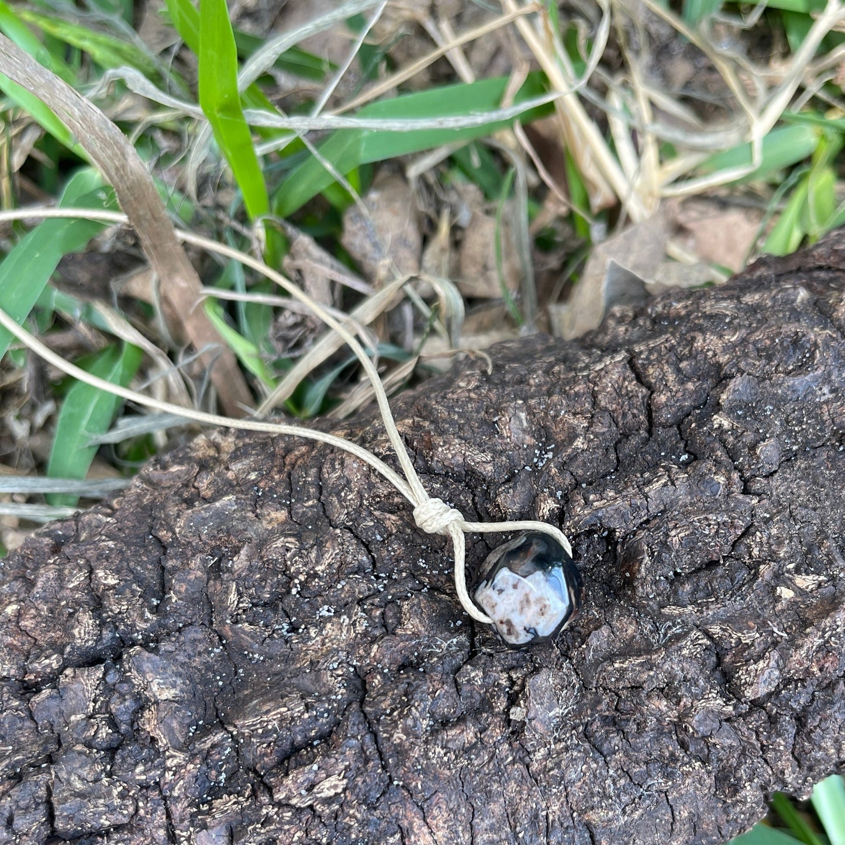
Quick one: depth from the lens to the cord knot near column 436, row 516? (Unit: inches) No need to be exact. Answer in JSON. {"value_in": 5}
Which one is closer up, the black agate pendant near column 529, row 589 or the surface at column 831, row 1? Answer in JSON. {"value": "black agate pendant near column 529, row 589"}
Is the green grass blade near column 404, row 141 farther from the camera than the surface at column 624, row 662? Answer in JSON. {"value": true}
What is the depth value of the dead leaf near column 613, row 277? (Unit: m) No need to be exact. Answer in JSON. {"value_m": 0.17}
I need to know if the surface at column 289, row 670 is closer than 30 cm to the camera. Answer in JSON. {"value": true}
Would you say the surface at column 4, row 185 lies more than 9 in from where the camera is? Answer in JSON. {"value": false}
